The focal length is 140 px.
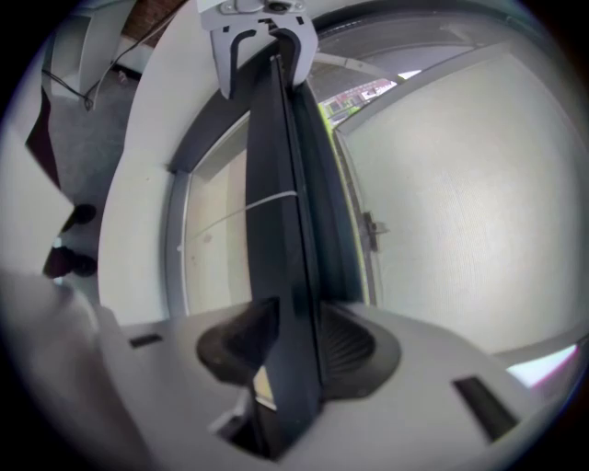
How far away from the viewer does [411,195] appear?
302 millimetres

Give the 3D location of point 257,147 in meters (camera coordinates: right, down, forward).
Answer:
(-0.054, -0.117, 0.171)

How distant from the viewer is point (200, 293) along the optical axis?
540 millimetres

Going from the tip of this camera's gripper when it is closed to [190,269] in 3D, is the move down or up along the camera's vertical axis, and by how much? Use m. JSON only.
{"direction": "down", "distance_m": 0.130}

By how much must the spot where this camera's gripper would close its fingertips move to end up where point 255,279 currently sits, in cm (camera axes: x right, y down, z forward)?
(-4.1, 0.2, 4.6)

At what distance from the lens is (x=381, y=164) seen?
1.190ft

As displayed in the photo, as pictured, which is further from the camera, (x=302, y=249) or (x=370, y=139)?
(x=370, y=139)

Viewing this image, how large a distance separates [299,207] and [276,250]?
4.8 centimetres

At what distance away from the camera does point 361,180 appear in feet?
1.352

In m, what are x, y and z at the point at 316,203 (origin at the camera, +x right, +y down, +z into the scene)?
(0.018, -0.026, 0.124)

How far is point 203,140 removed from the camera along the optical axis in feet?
1.445

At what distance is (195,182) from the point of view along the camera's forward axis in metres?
0.643

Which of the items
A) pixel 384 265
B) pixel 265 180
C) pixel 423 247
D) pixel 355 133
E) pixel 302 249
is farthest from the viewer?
pixel 355 133

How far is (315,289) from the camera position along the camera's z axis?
112mm

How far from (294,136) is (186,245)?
2.275 ft

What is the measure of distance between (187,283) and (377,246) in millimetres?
781

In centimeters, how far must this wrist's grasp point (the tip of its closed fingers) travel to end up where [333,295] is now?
3.8

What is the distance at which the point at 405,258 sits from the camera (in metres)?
0.313

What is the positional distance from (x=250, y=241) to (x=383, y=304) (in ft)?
1.322

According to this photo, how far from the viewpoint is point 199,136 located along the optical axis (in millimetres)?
418

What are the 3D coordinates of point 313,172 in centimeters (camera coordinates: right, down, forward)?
(1.6, -5.8, 12.8)

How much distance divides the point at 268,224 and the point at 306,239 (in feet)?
0.156

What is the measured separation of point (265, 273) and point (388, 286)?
372mm

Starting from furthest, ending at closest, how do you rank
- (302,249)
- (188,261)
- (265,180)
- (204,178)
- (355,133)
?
(204,178) > (188,261) > (355,133) > (265,180) > (302,249)

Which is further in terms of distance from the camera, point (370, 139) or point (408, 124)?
point (370, 139)

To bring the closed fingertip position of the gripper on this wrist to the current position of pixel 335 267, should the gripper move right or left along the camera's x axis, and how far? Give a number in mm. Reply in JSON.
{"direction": "right", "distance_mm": 40}

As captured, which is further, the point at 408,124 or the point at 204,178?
the point at 204,178
